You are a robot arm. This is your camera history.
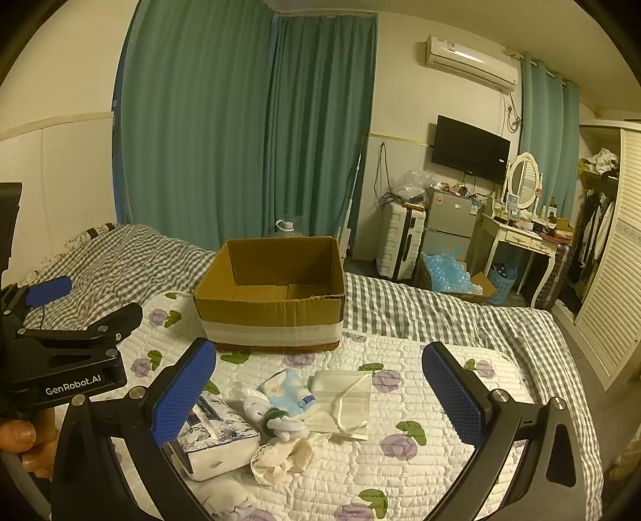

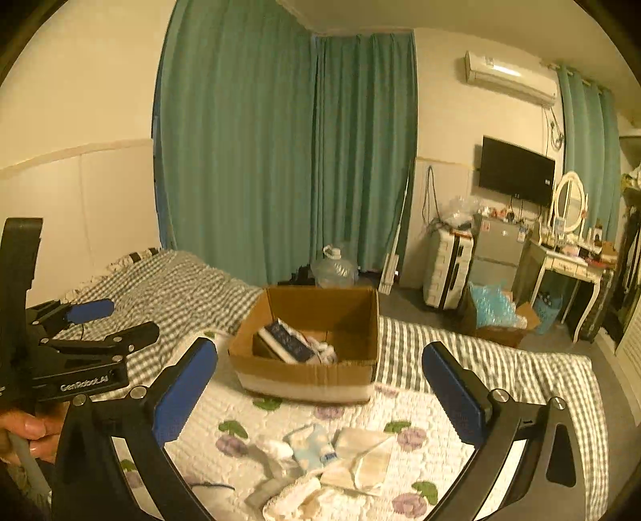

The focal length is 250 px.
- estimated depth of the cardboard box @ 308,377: 31.8cm.
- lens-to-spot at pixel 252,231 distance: 156.9cm.
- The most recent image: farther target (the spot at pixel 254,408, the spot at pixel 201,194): The spot at pixel 201,194.
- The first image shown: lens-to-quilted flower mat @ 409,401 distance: 30.6cm.
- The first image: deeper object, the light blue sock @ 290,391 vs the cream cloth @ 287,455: The light blue sock.
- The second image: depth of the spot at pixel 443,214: 180.4cm.
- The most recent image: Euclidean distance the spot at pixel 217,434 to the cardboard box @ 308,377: 18.3cm.
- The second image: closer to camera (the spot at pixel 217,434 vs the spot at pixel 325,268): The spot at pixel 217,434.
